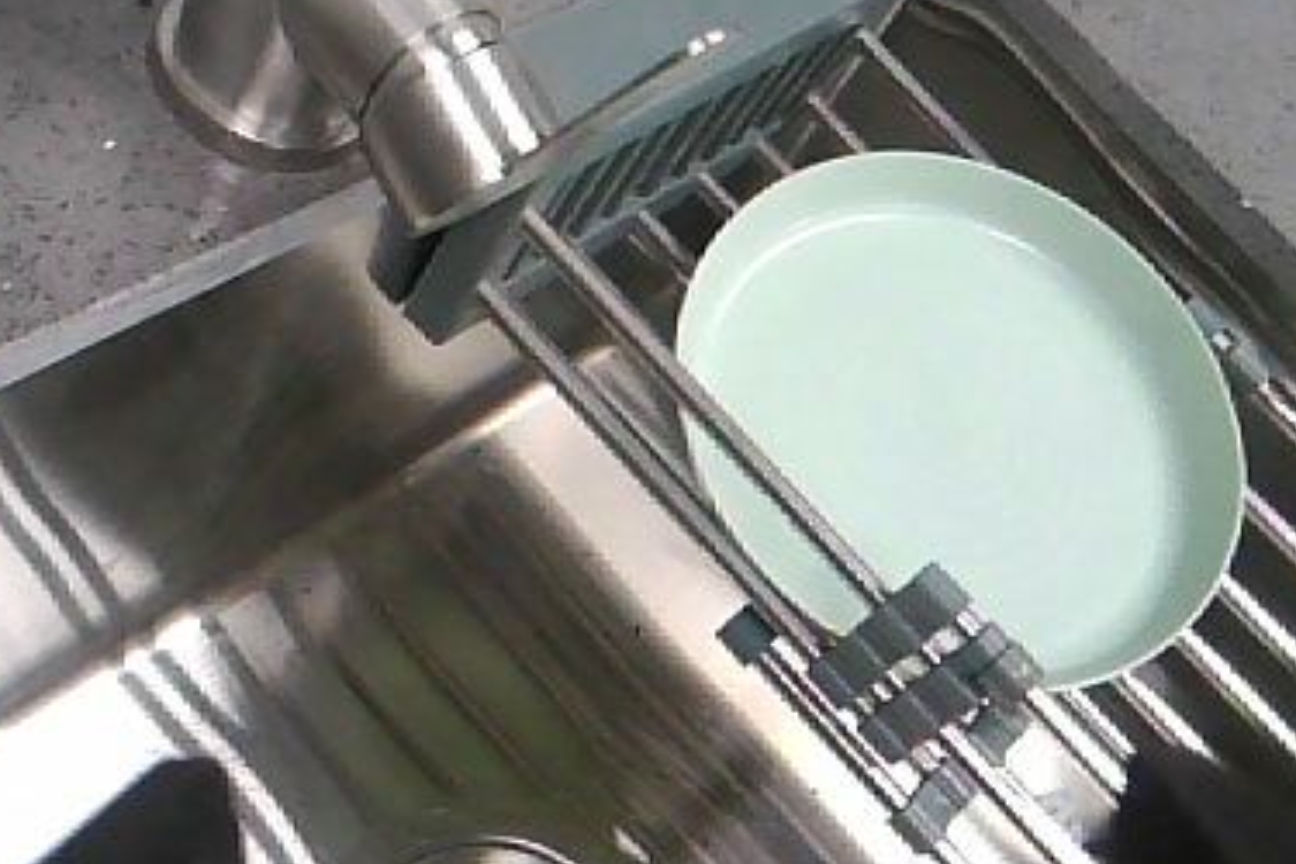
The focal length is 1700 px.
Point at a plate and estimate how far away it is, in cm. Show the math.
Pixel: (969, 409)
Endpoints: (785, 176), (1193, 613)
Span in the image = sqrt((1193 - 785)**2 + (613 - 176)**2) = 598 px
Physical span ~ 18.5 cm
Depth = focal length * physical span / span in the image = 1700 * 18.5 / 598 = 52.6 cm
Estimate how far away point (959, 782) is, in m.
0.461
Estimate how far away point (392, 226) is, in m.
0.433
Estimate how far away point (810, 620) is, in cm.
47.0
